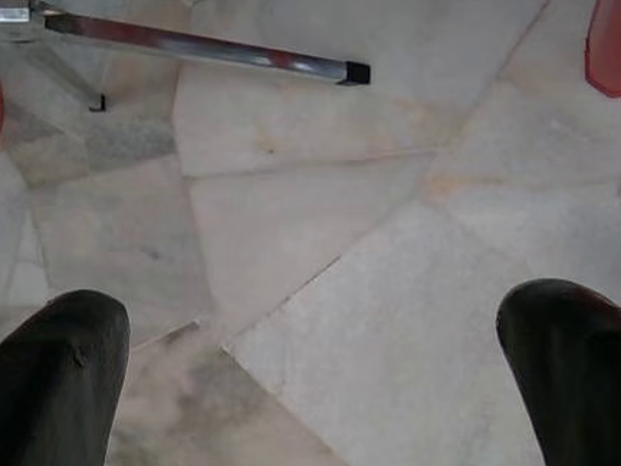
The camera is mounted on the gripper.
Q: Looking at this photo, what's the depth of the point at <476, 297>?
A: The camera is 629 mm from the point at <476, 297>.
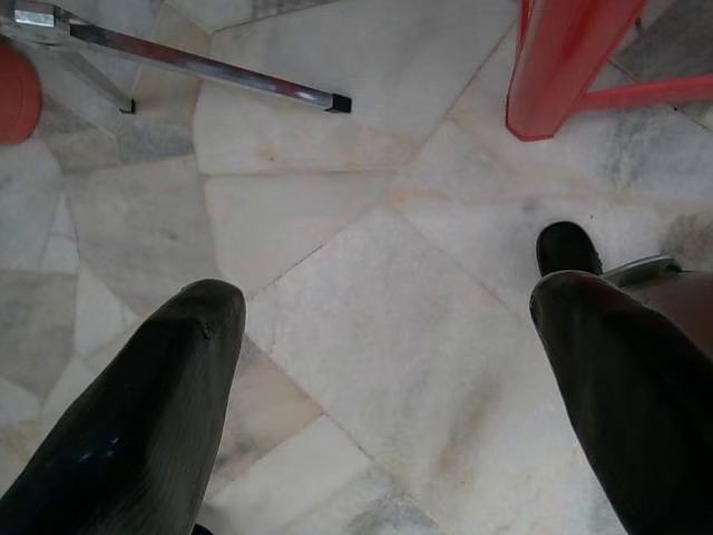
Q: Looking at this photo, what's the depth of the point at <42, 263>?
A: The camera is 876 mm from the point at <42, 263>.
